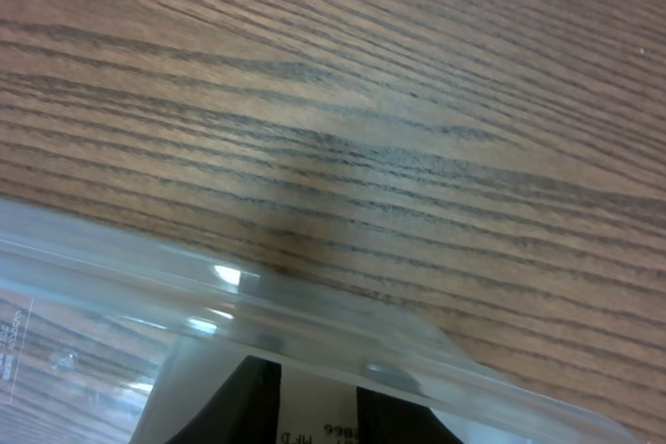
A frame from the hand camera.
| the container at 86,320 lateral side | Left. |
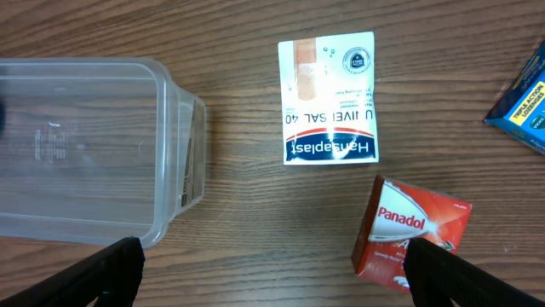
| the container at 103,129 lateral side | Left. |
